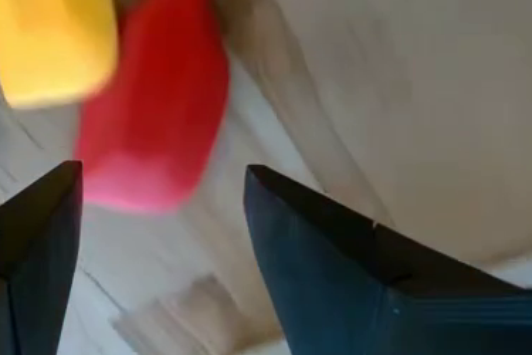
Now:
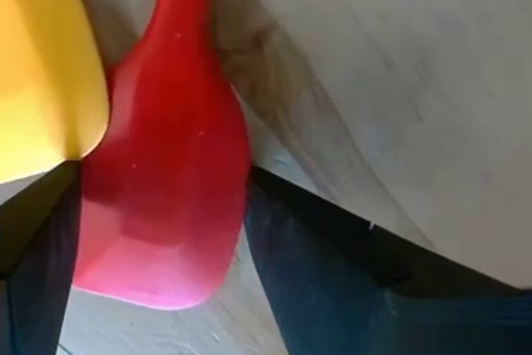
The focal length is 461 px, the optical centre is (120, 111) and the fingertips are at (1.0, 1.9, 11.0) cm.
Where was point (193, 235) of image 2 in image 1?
[178, 153]
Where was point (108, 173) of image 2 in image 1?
[113, 100]
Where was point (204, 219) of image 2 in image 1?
[186, 142]
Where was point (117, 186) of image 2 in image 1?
[118, 110]
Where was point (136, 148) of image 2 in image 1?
[138, 83]
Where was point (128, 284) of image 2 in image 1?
[118, 193]
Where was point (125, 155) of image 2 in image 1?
[129, 87]
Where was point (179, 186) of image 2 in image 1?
[168, 115]
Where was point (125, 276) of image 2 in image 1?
[116, 185]
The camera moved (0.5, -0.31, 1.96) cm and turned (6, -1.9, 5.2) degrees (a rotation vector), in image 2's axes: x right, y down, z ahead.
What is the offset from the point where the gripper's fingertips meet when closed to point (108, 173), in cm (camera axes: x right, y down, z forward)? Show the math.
In image 1: (113, 100)
Lens distortion: small
Corrected for the turn = (113, 100) rotated by (-6, 1.9, -5.2) degrees = (130, 148)
Parallax in y = 148 - 173 = -25 px
Pixels from centre = 148 - 111 = 37 px
Depth = (focal length × move down - pixels from centre × move ahead) / parallax = (461 × (-0.31) - 37 × 1.96) / (-25) = (-142.91 - 72.52) / (-25) = -215.43 / (-25) = 8.6 cm
Right of the camera = (x - centre x) × depth / focal length = (108 - 120) × 8.6 / 461 = -0.2 cm
Down from the camera = (y - centre y) × depth / focal length = (173 - 111) × 8.6 / 461 = 1.2 cm
Offset = (right, down, depth) - fingertips = (-0.2, 1.2, 8.6) - (1.0, 1.9, 11.0) = (-1.2, -0.7, -2.4) cm
Would closing now pinch that exact spot? maybe
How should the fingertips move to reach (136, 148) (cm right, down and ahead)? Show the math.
In image 1: (138, 83)
Lens distortion: small
Corrected for the turn = (138, 83) rotated by (-6, 1.9, -5.2) degrees = (153, 129)
Parallax in y = 129 - 148 = -19 px
Pixels from centre = 129 - 111 = 18 px
Depth = (focal length × move down - pixels from centre × move ahead) / parallax = (461 × (-0.31) - 18 × 1.96) / (-19) = (-142.91 - 35.28) / (-19) = -178.19 / (-19) = 9.4 cm
Right of the camera = (x - centre x) × depth / focal length = (136 - 120) × 9.4 / 461 = 0.3 cm
Down from the camera = (y - centre y) × depth / focal length = (148 - 111) × 9.4 / 461 = 0.8 cm
Offset = (right, down, depth) - fingertips = (0.3, 0.8, 9.4) - (1.0, 1.9, 11.0) = (-0.7, -1.1, -1.6) cm
Would closing now pinch that exact spot? maybe
